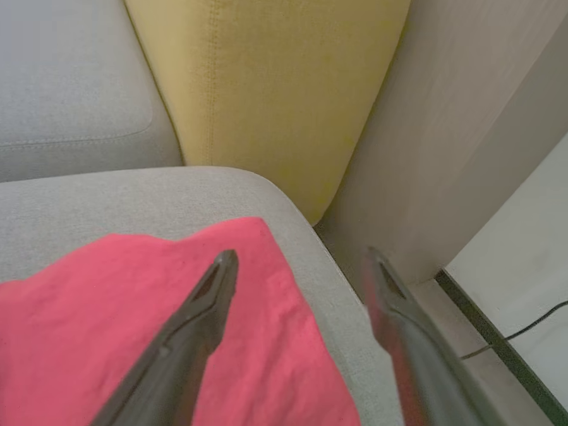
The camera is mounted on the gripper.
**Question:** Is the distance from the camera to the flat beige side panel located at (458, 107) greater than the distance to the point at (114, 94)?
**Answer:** no

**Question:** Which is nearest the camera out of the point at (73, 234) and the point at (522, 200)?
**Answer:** the point at (73, 234)

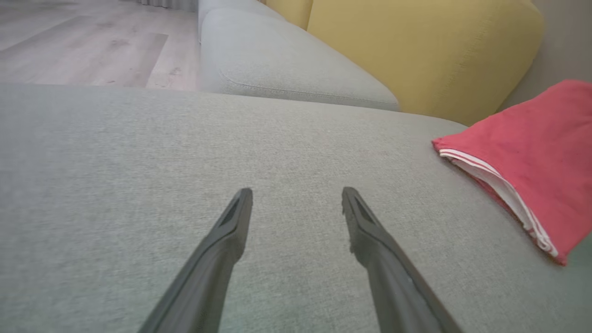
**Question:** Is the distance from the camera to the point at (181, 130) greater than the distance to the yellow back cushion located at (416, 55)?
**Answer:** no

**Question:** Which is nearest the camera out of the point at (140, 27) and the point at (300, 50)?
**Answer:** the point at (300, 50)

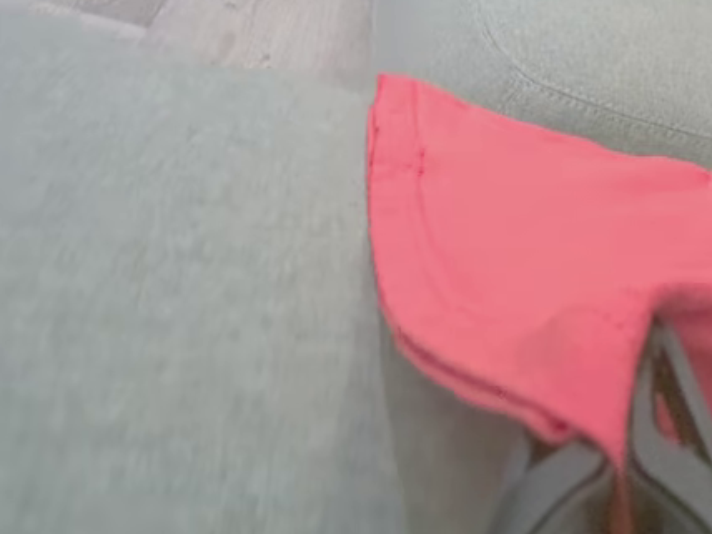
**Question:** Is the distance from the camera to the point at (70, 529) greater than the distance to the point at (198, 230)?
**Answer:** no

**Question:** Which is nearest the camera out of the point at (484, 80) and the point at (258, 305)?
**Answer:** the point at (258, 305)

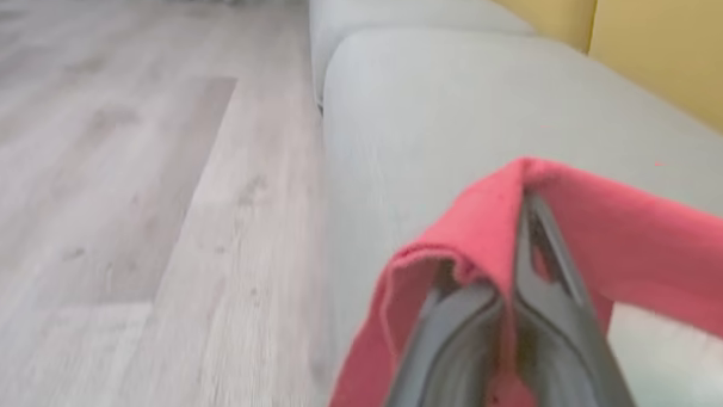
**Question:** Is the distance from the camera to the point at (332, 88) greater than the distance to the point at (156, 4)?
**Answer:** no

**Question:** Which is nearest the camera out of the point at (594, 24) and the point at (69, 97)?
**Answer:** the point at (594, 24)

